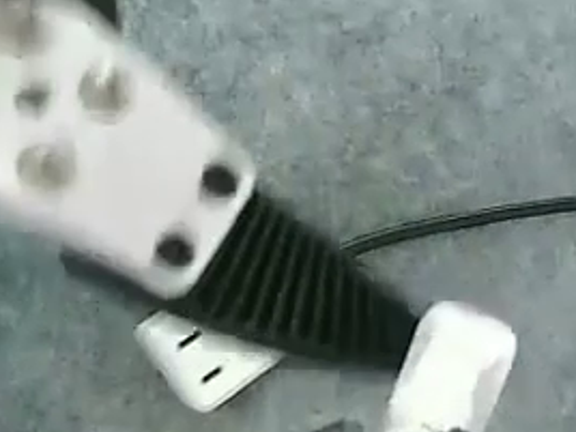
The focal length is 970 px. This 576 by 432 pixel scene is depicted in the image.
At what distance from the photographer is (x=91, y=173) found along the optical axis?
4.91 inches

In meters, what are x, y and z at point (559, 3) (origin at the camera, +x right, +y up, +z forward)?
(0.093, 0.074, 0.330)

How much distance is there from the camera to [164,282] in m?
0.130

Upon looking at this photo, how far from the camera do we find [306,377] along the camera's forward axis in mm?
305

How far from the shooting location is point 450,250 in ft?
1.036

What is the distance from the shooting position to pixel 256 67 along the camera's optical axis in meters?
0.311

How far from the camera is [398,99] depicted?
31.8cm

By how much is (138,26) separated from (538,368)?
0.166 metres

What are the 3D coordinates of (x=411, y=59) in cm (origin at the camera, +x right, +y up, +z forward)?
(4.0, 5.1, 31.9)

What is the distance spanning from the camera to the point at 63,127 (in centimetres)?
12.3

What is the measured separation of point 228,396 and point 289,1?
12.4 cm

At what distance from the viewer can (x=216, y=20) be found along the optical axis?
310 mm

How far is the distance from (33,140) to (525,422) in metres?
0.234

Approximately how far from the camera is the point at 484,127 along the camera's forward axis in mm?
322

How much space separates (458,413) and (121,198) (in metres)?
0.053

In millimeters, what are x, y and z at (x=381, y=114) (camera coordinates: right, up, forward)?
(30, 33, 316)

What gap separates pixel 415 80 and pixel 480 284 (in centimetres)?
7.0
